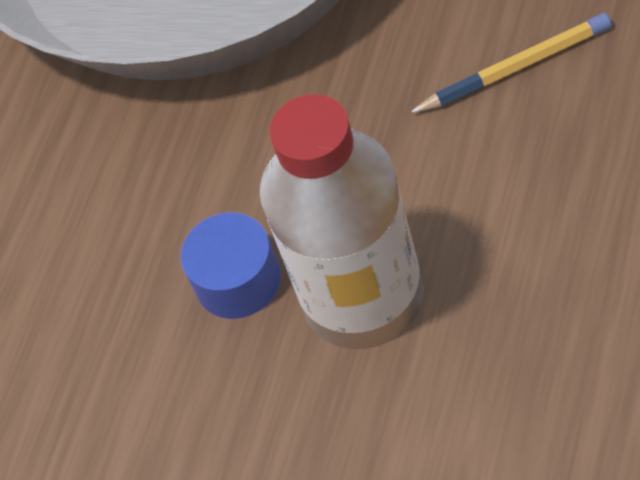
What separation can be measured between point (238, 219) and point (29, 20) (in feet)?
0.59

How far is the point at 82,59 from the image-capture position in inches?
30.04

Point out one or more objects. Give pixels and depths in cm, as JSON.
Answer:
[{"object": "pencil", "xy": [517, 62], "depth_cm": 76.4}]

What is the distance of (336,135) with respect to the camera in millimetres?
611

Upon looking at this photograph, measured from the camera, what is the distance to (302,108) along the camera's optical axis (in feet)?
2.04

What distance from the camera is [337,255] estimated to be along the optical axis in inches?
25.30

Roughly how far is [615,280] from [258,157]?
17.8 cm

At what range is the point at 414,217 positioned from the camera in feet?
2.42

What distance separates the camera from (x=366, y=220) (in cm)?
63.3

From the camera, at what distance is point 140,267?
75.1cm

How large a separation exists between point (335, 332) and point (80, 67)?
215 mm

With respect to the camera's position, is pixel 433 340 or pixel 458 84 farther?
pixel 458 84

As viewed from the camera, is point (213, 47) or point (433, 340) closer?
point (433, 340)

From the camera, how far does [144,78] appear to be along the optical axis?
0.81 meters

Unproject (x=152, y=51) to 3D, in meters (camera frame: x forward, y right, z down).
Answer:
(0.812, -0.083, -0.093)

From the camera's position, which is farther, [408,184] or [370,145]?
[408,184]

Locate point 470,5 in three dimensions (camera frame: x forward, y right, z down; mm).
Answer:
(796, 73, -113)

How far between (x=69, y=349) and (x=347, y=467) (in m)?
0.14
